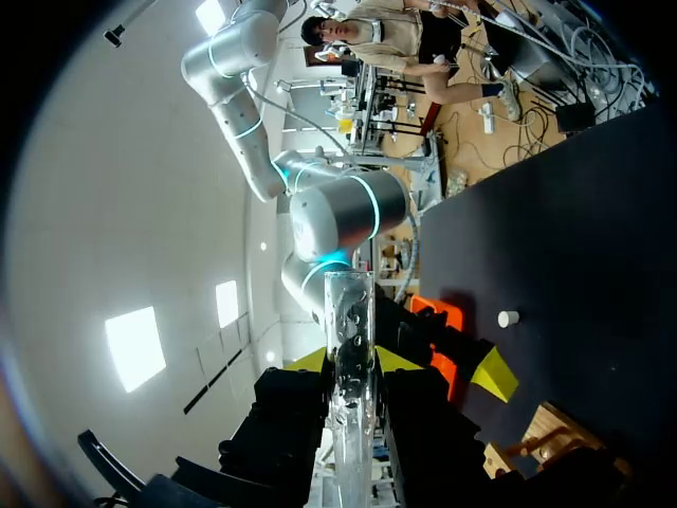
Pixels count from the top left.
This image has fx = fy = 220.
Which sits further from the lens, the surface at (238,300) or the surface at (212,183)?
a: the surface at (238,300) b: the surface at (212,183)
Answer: a: the surface at (238,300)
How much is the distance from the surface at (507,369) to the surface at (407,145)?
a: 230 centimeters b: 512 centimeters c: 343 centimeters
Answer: c: 343 centimeters
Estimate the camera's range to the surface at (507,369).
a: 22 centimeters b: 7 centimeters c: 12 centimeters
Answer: c: 12 centimeters
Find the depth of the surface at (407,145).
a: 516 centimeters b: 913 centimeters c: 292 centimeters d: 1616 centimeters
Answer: c: 292 centimeters
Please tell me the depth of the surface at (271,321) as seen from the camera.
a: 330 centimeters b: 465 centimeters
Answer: b: 465 centimeters
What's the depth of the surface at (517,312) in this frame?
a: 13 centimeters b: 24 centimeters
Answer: b: 24 centimeters
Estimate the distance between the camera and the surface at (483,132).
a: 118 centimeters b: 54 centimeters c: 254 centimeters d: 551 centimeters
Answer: a: 118 centimeters
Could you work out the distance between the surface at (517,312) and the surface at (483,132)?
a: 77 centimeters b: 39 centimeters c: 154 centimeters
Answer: c: 154 centimeters
